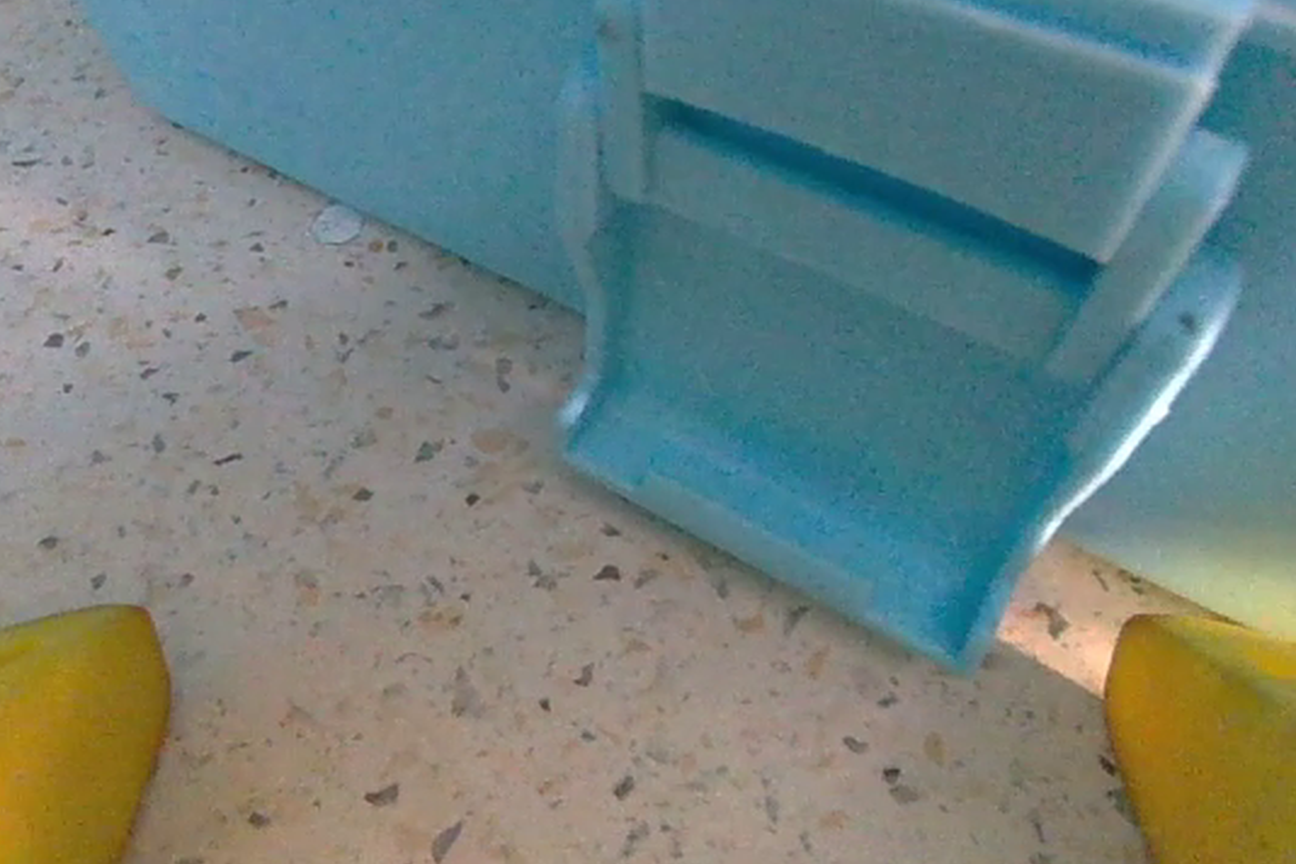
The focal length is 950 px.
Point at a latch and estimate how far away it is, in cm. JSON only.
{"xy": [899, 185], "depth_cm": 6.4}
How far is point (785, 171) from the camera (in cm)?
6.7
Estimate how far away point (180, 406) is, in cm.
11.8
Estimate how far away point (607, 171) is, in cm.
7.5
